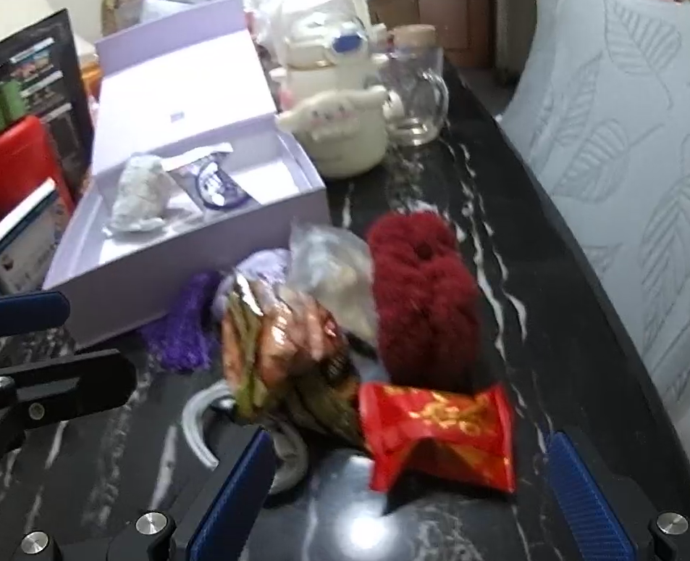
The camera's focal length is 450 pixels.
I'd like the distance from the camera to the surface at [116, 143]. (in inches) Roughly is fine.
That's 18 inches.

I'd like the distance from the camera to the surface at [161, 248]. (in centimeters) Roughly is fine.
It's about 29 centimeters away.

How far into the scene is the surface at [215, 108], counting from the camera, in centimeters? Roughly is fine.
About 48 centimeters.

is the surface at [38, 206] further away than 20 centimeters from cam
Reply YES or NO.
YES.

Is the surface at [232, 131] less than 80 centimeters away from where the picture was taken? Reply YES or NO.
YES.

